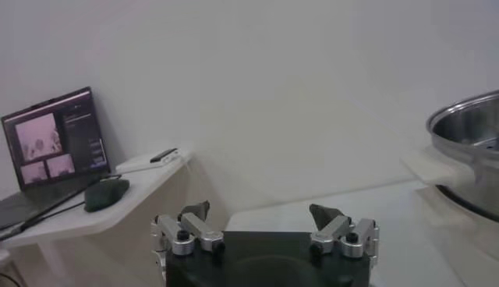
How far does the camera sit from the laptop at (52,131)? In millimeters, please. Depth: 755 millimeters.
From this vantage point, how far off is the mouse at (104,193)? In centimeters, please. Approximately 46.0 centimeters.
